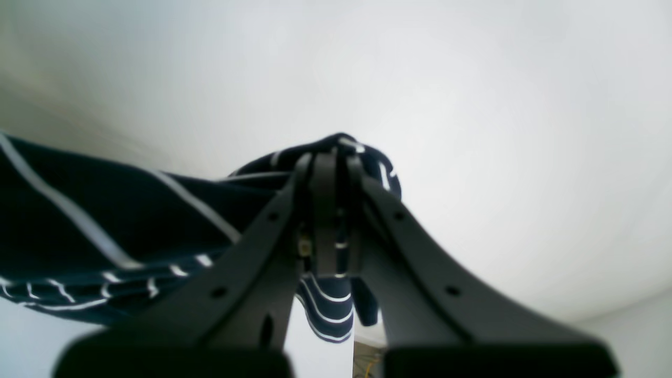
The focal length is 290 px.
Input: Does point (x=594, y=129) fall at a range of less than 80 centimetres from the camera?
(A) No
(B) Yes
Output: (B)
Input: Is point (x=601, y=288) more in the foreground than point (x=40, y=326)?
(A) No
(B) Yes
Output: (A)
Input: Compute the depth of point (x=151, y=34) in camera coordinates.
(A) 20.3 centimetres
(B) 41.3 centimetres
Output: (B)
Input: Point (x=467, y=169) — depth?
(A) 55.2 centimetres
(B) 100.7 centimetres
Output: (A)
